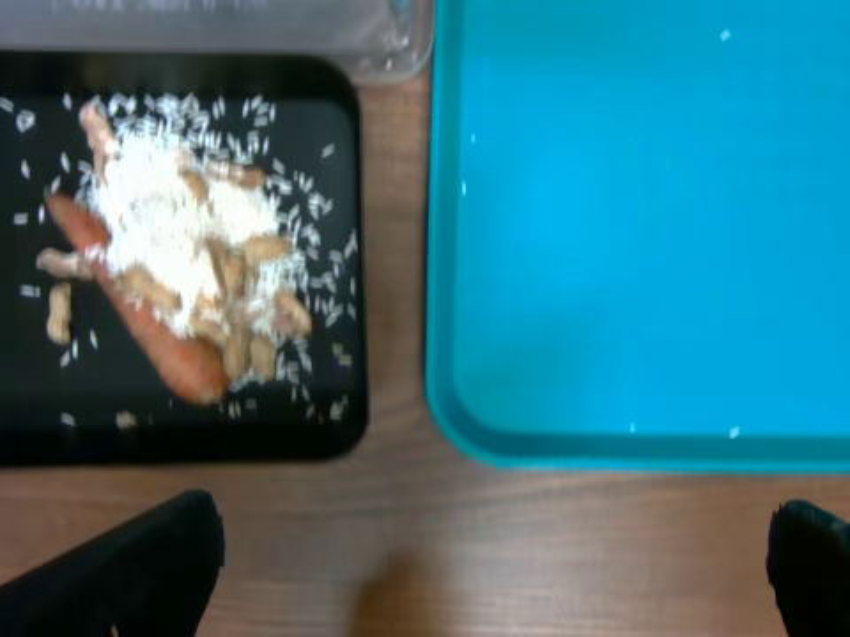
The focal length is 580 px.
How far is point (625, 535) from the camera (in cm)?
33.1
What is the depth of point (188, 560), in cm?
8.6
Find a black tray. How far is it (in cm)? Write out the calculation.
Position in the image: (6, 391)
Opposite edges: (148, 55), (148, 460)
Span in pixels = 460 - 55 = 405 px
Actual span: about 20.2 cm
Depth = focal length * actual span / span in pixels = 580 * 20.2 / 405 = 28.9 cm
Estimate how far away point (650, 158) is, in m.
0.30
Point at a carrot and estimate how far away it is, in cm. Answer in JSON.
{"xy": [183, 356], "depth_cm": 27.5}
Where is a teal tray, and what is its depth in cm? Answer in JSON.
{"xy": [746, 184], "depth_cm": 30.9}
